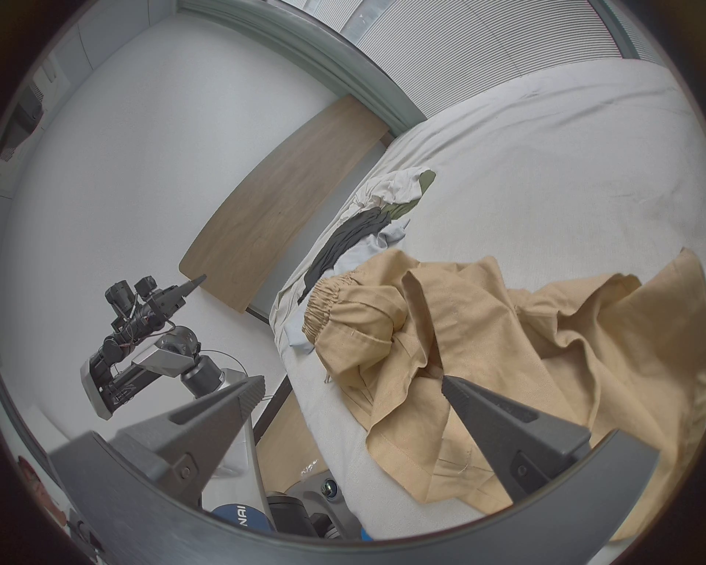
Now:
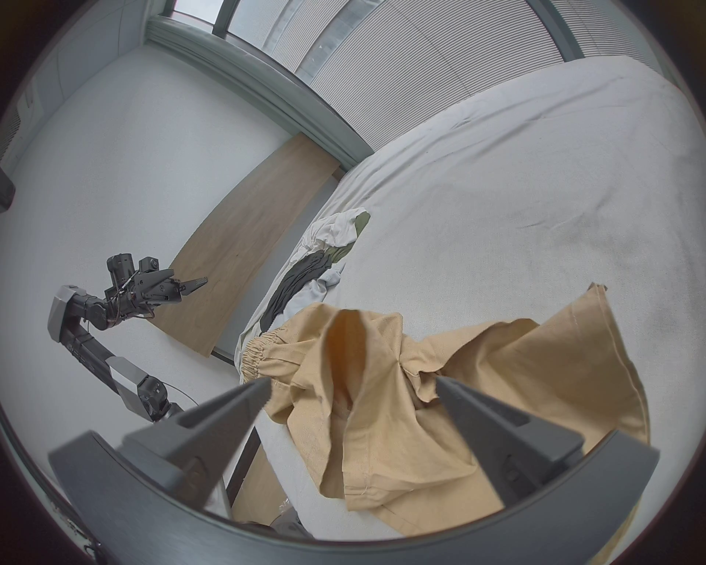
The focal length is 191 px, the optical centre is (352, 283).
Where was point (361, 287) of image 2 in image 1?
[435, 242]
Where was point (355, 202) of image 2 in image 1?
[414, 161]
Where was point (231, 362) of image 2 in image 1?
[265, 320]
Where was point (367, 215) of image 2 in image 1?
[432, 174]
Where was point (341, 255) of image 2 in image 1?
[403, 211]
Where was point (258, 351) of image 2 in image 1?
[331, 292]
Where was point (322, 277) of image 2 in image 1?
[383, 231]
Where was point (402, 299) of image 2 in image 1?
[491, 254]
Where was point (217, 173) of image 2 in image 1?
[261, 130]
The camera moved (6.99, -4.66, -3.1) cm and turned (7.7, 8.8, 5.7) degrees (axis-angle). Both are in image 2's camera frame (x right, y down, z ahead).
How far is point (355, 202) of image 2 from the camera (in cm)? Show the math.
Match in image 1: (414, 161)
Lens distortion: too large to triangulate
Depth ≈ 69.6 cm
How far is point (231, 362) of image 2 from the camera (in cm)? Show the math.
Match in image 1: (265, 320)
Lens distortion: too large to triangulate
Depth ≈ 80.7 cm
